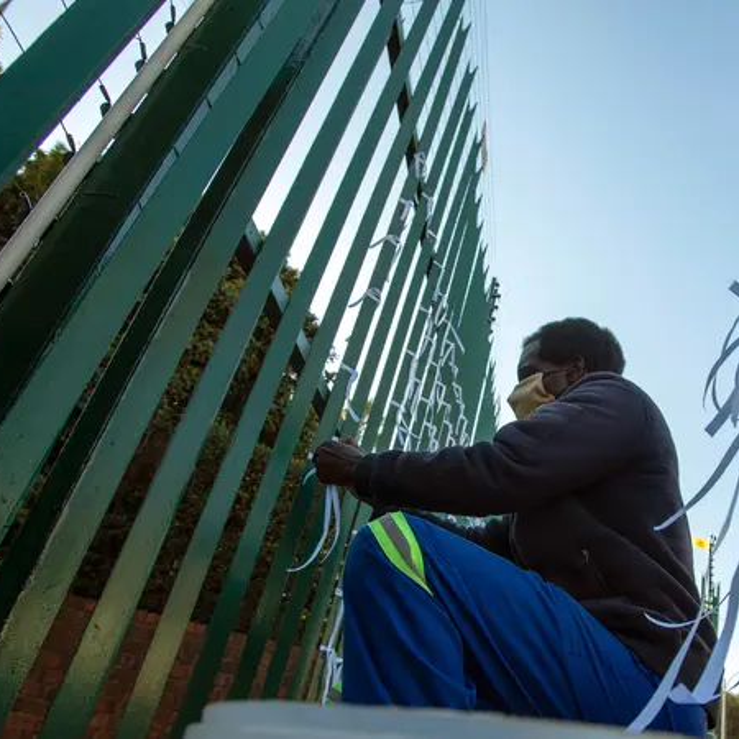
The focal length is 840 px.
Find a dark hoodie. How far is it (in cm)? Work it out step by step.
Position in the image: (572, 508)
Opposite edges: (371, 455), (713, 633)
Size in pixels = √((713 - 371)² + (633 - 455)²) = 386 px
Actual size ≈ 77.1 cm
Depth = focal length × actual size / size in pixels = 840 × 77.1 / 386 = 167.8 cm
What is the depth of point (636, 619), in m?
1.52
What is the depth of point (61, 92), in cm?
96.9
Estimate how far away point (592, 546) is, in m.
1.64
